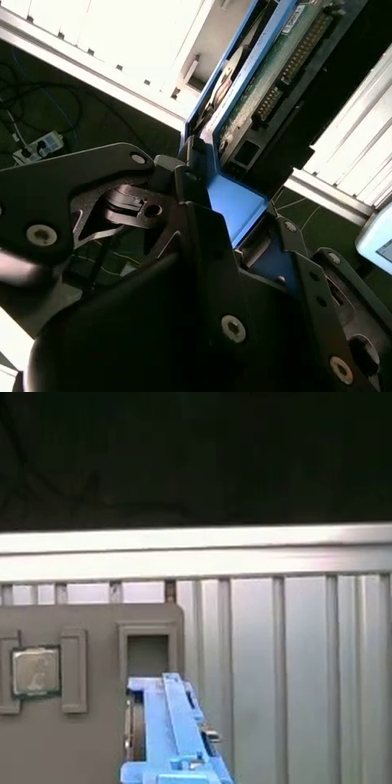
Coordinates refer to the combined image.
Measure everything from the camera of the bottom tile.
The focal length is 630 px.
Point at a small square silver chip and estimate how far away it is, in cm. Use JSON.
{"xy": [37, 669], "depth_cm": 44.1}
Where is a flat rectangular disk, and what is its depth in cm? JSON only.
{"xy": [172, 732], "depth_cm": 17.8}
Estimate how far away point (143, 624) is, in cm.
43.3
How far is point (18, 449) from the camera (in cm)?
129.2
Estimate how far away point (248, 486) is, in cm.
130.0
